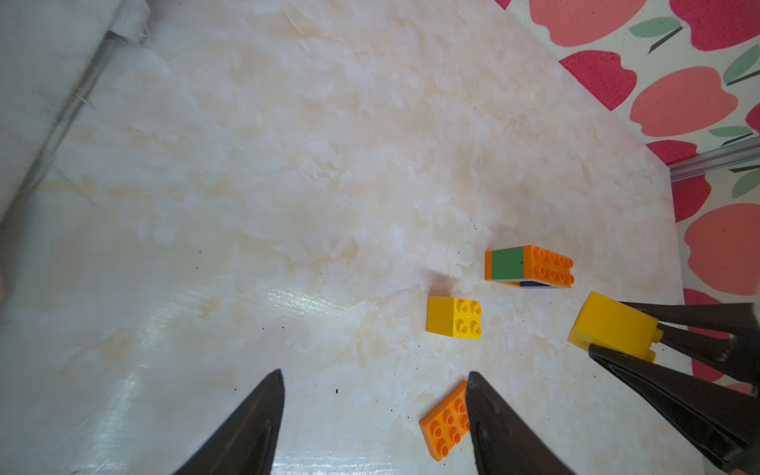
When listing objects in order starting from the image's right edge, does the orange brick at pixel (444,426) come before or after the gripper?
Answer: before
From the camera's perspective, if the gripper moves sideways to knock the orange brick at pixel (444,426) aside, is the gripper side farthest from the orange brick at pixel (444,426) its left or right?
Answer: left
